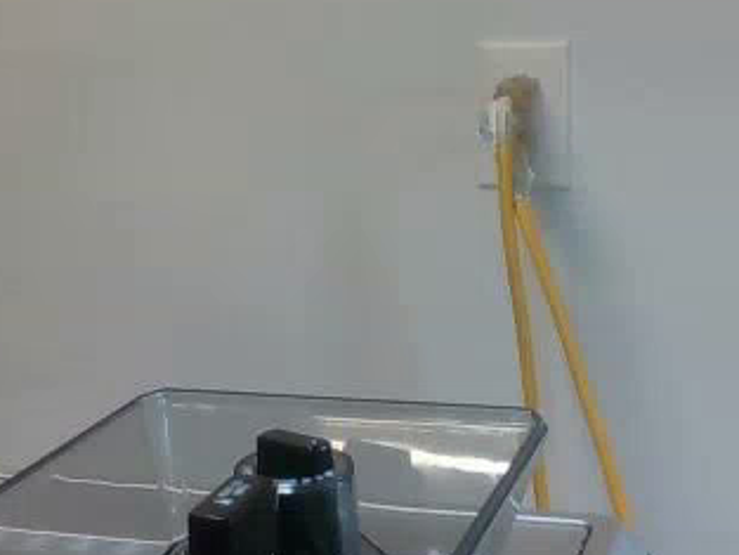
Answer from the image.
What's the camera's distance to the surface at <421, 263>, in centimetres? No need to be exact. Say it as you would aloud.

one hundred twenty-five centimetres

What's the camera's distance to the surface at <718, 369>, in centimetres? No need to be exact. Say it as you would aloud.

one hundred twenty centimetres

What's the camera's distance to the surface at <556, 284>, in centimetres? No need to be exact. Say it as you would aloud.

one hundred twenty-two centimetres

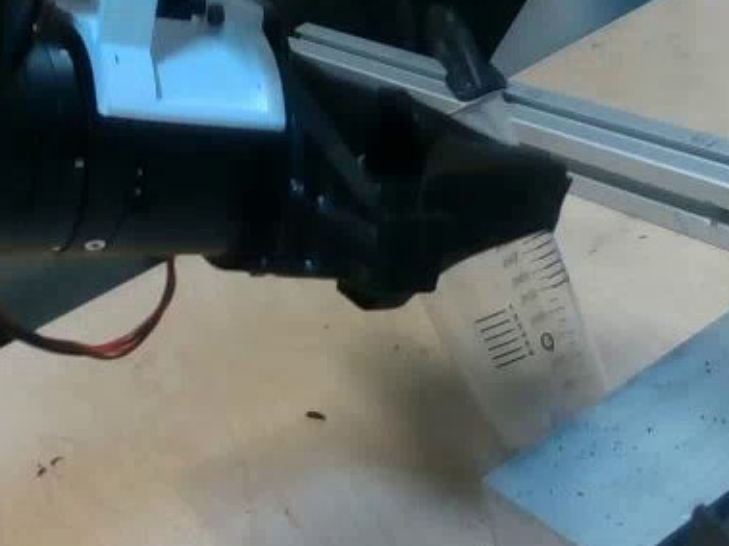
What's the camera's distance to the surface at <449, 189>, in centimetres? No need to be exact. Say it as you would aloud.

thirty-one centimetres

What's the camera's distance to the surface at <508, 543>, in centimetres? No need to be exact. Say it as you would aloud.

thirty-two centimetres

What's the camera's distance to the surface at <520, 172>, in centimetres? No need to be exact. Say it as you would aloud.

thirty-two centimetres

